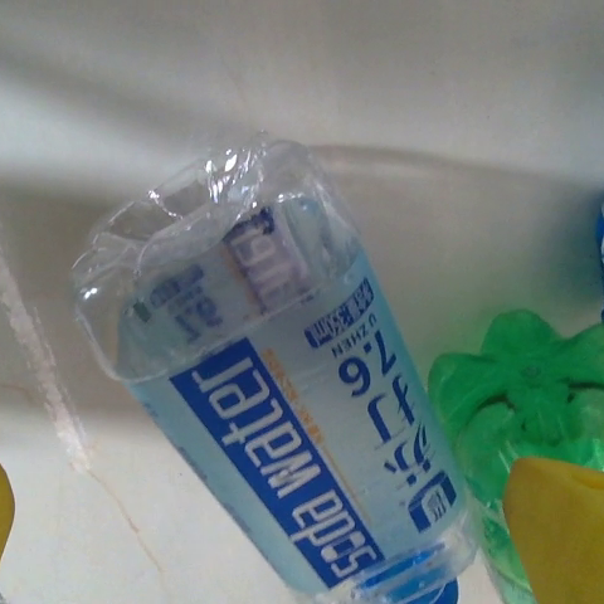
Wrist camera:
Is a small leftward camera yaw a good way to centre the green bottle seen at (540, 393)? no
When the green bottle seen at (540, 393) is dragged toward the photo's centre, which side of it trails, right or left? right
